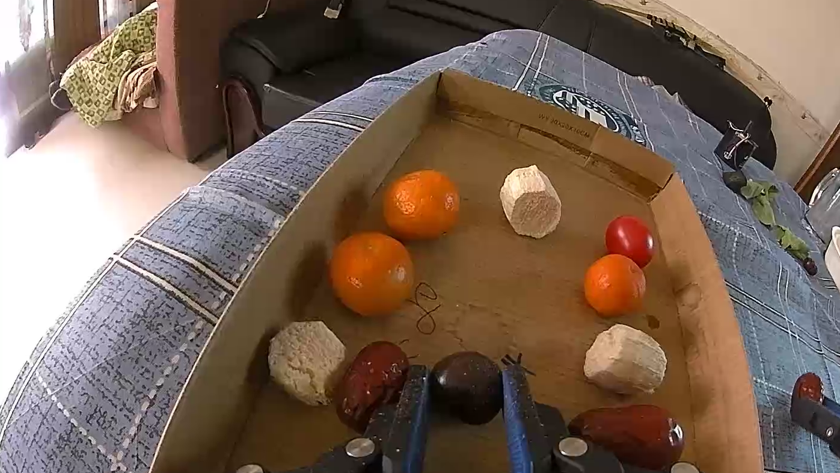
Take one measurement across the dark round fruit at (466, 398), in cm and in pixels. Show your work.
Real span ≈ 2.5 cm
Edges: (463, 351), (468, 424)
Span in pixels = √((468 - 463)² + (424 - 351)²) = 73 px
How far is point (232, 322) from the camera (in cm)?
9.2
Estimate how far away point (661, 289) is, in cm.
20.9
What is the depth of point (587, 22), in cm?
102.9
